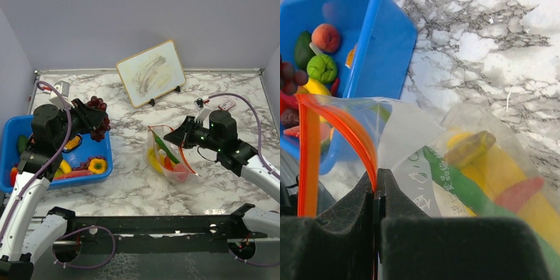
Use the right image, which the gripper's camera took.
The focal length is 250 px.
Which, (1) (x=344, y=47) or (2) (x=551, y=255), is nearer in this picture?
(2) (x=551, y=255)

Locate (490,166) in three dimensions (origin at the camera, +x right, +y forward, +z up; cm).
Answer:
(8.2, 31.0, -3.1)

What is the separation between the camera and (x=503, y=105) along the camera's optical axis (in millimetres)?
334

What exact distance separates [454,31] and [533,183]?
250mm

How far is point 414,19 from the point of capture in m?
0.457

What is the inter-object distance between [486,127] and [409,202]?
262 mm

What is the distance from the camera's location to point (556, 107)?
0.977 feet

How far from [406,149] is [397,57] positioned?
10.25 inches

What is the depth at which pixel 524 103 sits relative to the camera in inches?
12.57

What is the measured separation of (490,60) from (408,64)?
0.487 ft

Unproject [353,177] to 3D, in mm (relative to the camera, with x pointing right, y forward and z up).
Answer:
(-135, 496, -76)

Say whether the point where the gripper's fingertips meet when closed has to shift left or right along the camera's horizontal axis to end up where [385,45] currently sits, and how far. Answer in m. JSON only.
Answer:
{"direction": "left", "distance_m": 0.028}

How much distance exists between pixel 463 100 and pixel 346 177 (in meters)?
0.290

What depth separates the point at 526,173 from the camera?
0.300 meters

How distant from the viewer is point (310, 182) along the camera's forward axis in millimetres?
156

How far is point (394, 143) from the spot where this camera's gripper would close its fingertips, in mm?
36

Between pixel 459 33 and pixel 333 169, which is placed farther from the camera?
pixel 333 169

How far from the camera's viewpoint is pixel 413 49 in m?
0.445

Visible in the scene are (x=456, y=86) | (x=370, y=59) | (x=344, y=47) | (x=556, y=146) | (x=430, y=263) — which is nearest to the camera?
(x=430, y=263)

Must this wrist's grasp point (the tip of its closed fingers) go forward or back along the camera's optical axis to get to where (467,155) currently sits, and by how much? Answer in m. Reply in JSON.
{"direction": "forward", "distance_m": 0.157}

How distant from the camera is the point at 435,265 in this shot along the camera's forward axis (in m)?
0.030

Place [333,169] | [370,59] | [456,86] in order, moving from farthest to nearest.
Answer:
[333,169]
[456,86]
[370,59]

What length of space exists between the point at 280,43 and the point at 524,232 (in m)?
0.686

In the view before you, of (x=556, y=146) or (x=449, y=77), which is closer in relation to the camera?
(x=556, y=146)

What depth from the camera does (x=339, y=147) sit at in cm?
34.8

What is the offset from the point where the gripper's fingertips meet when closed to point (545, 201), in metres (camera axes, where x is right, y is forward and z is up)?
(0.158, 0.139, -0.046)

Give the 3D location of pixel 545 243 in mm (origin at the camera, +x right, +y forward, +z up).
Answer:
(124, 266, -103)
